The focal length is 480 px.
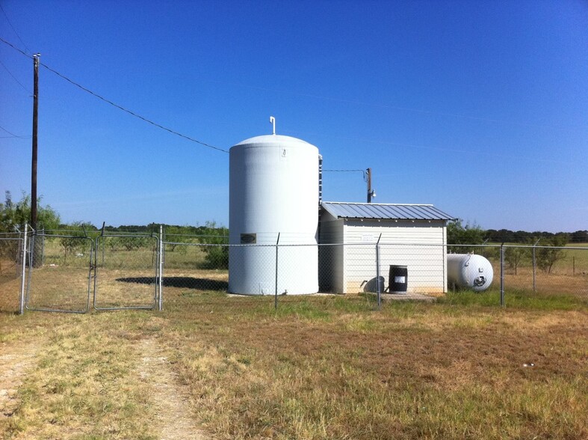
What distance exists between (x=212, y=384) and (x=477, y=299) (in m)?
10.3

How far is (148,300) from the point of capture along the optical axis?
13.8m

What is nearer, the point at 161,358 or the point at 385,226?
the point at 161,358

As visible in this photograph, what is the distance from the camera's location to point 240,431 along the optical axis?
4.59 m

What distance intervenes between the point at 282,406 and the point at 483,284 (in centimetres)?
1399

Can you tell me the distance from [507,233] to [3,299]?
141ft

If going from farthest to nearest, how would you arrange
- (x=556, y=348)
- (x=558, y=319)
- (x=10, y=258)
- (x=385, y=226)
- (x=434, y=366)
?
(x=10, y=258) > (x=385, y=226) > (x=558, y=319) > (x=556, y=348) > (x=434, y=366)

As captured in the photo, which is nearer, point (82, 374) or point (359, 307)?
point (82, 374)

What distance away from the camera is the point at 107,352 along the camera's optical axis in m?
7.58

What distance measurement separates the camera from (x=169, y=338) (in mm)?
8773

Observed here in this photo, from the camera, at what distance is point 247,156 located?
50.4 feet

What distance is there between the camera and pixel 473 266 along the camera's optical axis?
17203 mm

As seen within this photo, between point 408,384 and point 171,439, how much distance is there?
307 centimetres

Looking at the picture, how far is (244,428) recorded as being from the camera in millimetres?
4672

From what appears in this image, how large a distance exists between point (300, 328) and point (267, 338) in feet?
3.90

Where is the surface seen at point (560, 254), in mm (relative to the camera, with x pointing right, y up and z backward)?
(16702, -2175, -29828)

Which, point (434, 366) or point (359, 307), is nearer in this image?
point (434, 366)

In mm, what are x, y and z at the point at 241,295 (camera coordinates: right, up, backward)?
(-1656, -2402, -15086)

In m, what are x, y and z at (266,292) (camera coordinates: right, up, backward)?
(-0.88, -2.31, -15.12)

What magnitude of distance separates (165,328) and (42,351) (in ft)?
8.20

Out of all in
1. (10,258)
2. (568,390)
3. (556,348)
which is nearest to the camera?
(568,390)

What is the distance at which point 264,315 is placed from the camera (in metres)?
11.4

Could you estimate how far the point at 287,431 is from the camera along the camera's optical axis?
459 centimetres
